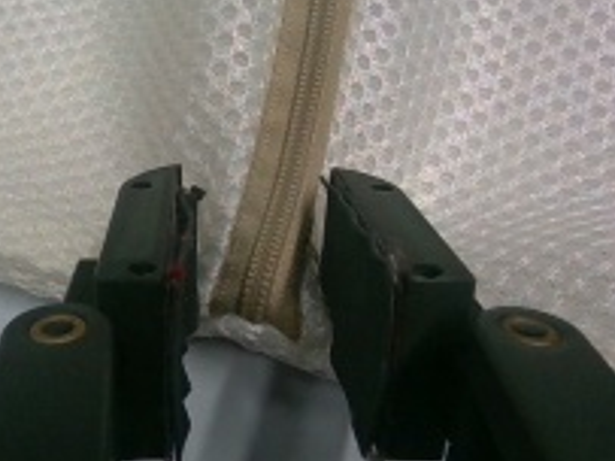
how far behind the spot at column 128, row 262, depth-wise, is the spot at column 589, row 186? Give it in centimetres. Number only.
3.9
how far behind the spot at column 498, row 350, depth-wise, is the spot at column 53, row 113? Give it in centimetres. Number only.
4.0
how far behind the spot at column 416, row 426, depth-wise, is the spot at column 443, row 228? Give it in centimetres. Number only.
2.7
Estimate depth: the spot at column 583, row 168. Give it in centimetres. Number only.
11.2
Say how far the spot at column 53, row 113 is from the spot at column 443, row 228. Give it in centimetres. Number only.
6.8
